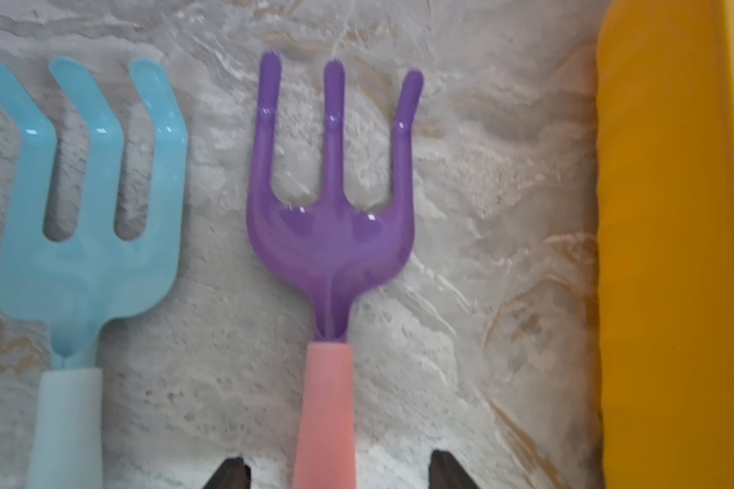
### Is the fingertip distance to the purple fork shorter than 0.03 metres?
no

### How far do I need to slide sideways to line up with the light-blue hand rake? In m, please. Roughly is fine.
left 0.09

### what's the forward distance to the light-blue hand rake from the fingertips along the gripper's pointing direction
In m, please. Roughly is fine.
0.05

